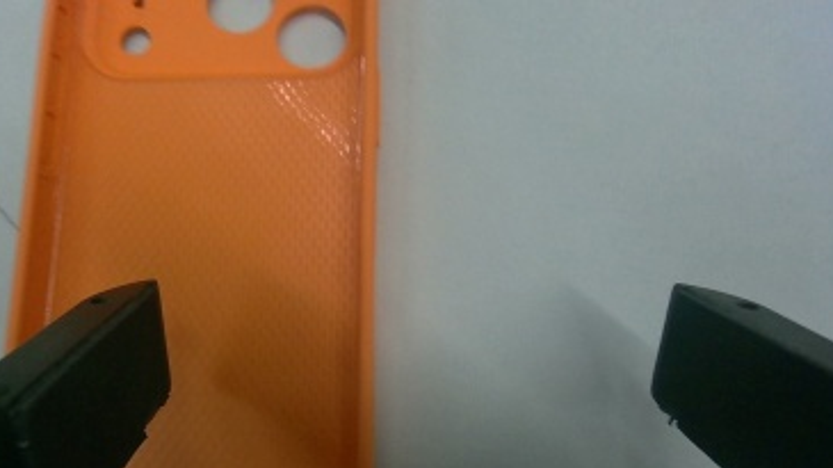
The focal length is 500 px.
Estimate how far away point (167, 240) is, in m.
0.12
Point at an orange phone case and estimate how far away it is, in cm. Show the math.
Pixel: (204, 147)
Edge pixels: (18, 268), (374, 275)
Span in the image = √((374 − 18)² + (275 − 268)²) = 356 px
Physical span ≈ 7.9 cm
Depth = focal length × physical span / span in the image = 500 × 7.9 / 356 = 11.1 cm
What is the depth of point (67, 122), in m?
0.12
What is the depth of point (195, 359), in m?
0.11
